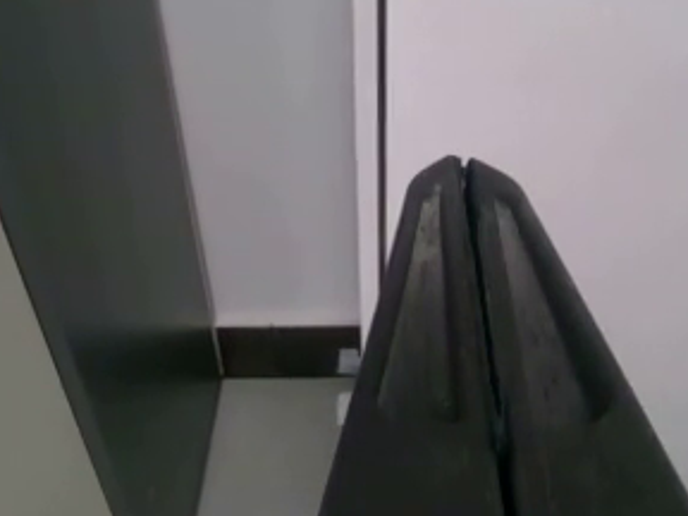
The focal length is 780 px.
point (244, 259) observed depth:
75.2 cm.
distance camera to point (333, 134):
65.9 cm.
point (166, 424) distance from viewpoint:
62.7 cm.
